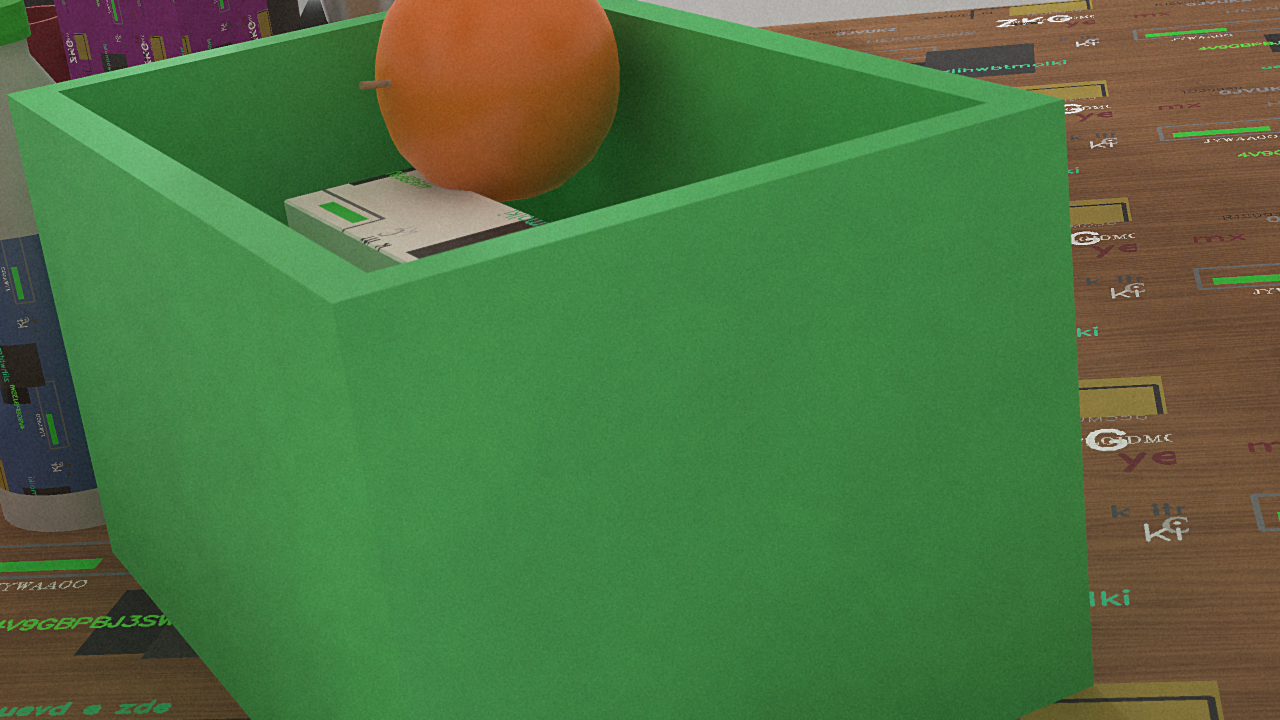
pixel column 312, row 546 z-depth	0.519 m
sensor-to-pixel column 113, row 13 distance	1.102 m
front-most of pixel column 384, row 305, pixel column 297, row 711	pixel column 384, row 305
